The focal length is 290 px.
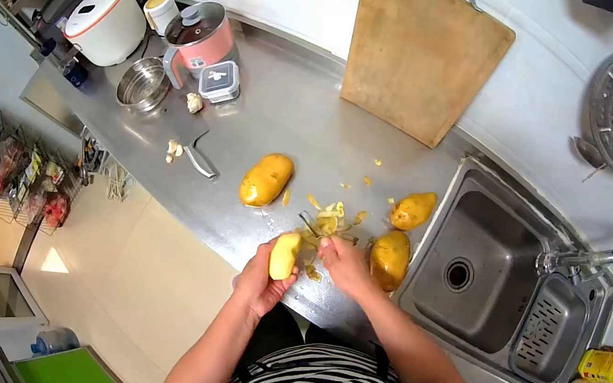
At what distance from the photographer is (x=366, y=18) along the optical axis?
0.436m

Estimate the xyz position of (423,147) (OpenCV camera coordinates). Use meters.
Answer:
(0.289, -0.110, 0.657)

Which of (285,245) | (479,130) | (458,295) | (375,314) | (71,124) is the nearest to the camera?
(375,314)

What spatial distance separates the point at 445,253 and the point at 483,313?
0.233m

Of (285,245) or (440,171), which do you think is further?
(440,171)

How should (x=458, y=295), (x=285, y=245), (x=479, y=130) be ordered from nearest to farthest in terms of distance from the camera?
(x=285, y=245) < (x=479, y=130) < (x=458, y=295)

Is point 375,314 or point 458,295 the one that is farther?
point 458,295

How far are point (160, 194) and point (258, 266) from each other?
360mm

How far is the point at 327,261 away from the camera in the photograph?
1.478ft

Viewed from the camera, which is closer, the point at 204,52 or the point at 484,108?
the point at 484,108

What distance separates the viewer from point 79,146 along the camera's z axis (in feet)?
4.153

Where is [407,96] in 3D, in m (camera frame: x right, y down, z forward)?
(0.214, -0.201, 0.549)

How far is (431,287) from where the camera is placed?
0.736 meters

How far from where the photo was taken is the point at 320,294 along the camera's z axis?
0.551 metres

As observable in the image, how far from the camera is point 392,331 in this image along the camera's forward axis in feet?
1.206

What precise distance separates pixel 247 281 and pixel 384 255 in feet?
0.843

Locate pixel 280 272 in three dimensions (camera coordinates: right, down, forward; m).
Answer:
(-0.039, 0.123, 0.415)

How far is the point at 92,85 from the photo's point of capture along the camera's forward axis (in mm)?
776

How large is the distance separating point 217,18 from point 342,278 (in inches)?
25.77

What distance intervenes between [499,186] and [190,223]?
75.0cm

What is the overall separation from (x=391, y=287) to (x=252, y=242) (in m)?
0.300

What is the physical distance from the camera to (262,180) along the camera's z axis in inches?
21.61

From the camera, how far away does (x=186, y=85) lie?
2.325ft
